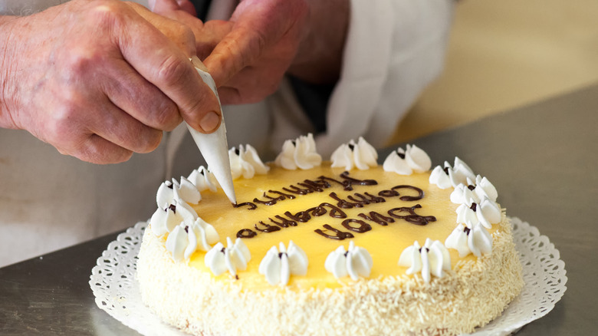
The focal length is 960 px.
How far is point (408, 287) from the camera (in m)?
0.616
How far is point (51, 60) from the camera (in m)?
0.646
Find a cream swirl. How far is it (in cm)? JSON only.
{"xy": [190, 238], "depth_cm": 65.6}
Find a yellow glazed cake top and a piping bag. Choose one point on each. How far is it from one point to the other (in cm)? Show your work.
Yellow glazed cake top: at (317, 219), depth ~ 70.2 cm
Piping bag: at (214, 140), depth ~ 68.9 cm
Difference across the image ~ 9.3 cm
Depth difference = 70.2 - 68.9 = 1.3 cm
Total distance = sqrt(difference across the image**2 + depth difference**2) = sqrt(9.3**2 + 1.3**2) = 9.4 cm
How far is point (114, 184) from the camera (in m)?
0.907
